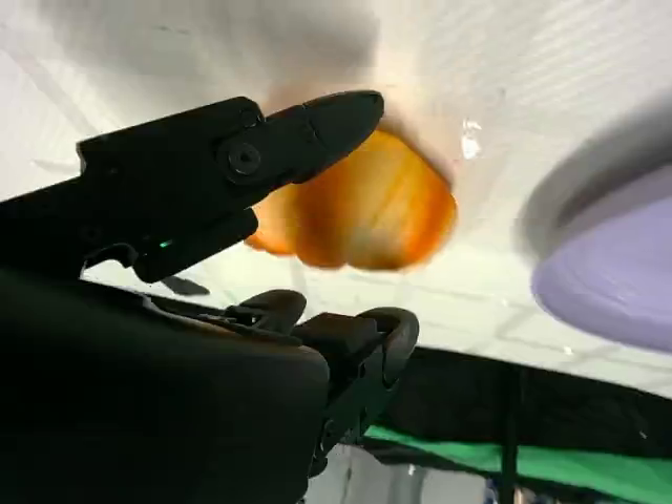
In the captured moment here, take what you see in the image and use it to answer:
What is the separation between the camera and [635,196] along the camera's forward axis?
12.8 centimetres

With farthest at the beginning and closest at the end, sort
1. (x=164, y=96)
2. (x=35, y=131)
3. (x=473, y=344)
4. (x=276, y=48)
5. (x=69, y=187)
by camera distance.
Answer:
(x=473, y=344)
(x=35, y=131)
(x=164, y=96)
(x=276, y=48)
(x=69, y=187)

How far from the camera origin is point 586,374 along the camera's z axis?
1.395 feet

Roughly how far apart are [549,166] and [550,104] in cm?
3.2

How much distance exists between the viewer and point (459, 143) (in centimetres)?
15.3

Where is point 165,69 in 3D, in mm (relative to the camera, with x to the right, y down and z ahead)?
(-64, -70, 152)

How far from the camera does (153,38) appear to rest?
0.140 metres

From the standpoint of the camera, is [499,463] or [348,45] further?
[499,463]

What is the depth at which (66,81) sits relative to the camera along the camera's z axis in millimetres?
171

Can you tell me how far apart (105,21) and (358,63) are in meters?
0.087

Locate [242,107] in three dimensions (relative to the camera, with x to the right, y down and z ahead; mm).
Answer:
(-19, -29, 80)

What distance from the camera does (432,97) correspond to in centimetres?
13.7

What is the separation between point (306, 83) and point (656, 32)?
10.0cm

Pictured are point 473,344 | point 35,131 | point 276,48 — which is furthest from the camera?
point 473,344

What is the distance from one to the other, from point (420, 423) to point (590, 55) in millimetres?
705

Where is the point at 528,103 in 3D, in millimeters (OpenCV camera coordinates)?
(61, -49, 130)

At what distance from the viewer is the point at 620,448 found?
679mm

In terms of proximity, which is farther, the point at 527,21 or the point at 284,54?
the point at 284,54

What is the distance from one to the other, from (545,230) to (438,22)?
0.119 m

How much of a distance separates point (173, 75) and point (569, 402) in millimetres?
793

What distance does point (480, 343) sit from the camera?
0.410 metres

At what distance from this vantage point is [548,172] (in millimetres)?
157

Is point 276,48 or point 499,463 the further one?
point 499,463
